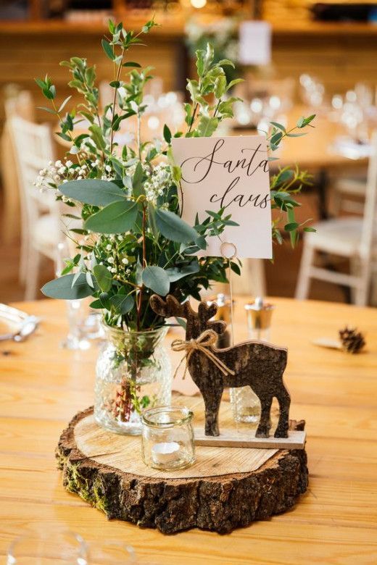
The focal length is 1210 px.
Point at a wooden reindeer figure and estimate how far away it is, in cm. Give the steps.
Pixel: (229, 364)
Endpoints: (154, 295), (287, 422)
Size in the image = √((287 − 154)² + (422 − 295)²) = 184 px
Physical size ≈ 19.3 cm
Depth = focal length × physical size / size in the image = 1210 × 19.3 / 184 = 126.9 cm
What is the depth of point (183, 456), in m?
1.241
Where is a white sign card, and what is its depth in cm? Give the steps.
Pixel: (228, 189)
Endpoints: (204, 138), (259, 257)
Size in the image = √((259 − 204)² + (257 − 138)²) = 131 px
Physical size ≈ 13.9 cm
Depth = focal length × physical size / size in the image = 1210 × 13.9 / 131 = 128.4 cm
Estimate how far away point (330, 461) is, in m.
1.333
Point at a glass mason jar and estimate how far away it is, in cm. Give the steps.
Pixel: (130, 377)
Endpoints: (116, 432), (143, 331)
Size in the image = √((143 − 116)² + (432 − 331)²) = 105 px
Physical size ≈ 11.5 cm
Depth = focal length × physical size / size in the image = 1210 × 11.5 / 105 = 132.5 cm
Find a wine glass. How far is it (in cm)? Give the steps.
Pixel: (78, 312)
Endpoints: (61, 243), (87, 348)
Size in the image = √((87 − 61)² + (348 − 243)²) = 108 px
Physical size ≈ 15.4 cm
Depth = focal length × physical size / size in the image = 1210 × 15.4 / 108 = 172.5 cm
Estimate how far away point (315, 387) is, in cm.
153.9
